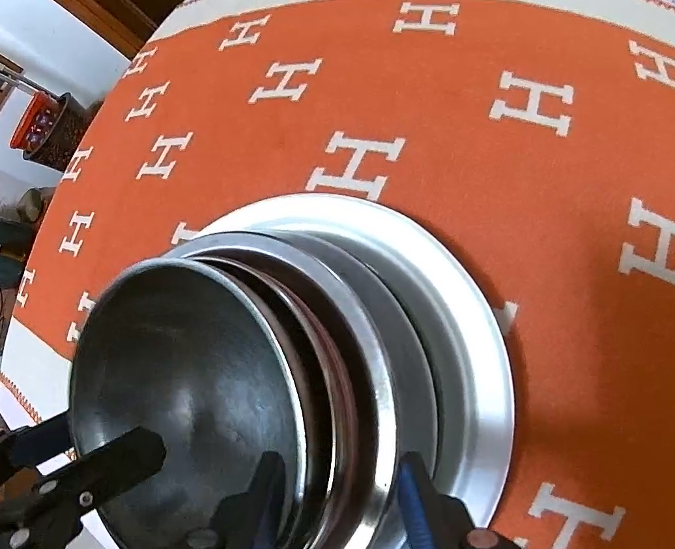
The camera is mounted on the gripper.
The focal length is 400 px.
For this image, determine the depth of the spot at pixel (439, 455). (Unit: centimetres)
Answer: Approx. 14.3 centimetres.
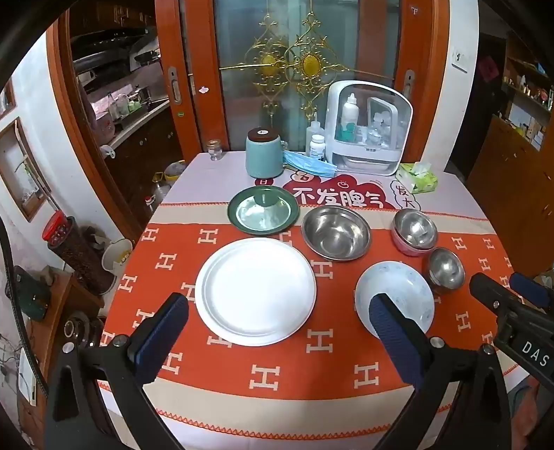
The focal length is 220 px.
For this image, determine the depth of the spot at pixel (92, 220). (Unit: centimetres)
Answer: Approx. 107.9 centimetres.
